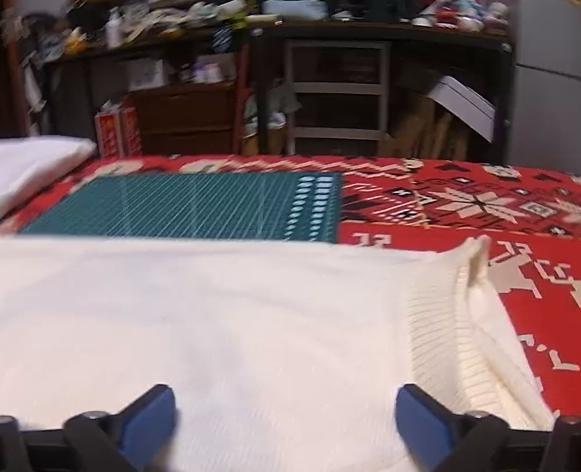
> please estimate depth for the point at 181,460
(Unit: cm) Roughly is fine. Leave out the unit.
13
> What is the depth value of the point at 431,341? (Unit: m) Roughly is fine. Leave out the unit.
0.18
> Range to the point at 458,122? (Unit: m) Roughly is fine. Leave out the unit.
1.53
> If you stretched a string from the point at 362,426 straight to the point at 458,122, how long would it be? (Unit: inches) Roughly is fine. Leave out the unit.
63
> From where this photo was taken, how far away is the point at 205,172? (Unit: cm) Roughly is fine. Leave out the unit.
48
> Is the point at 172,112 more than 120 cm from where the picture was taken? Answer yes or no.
yes
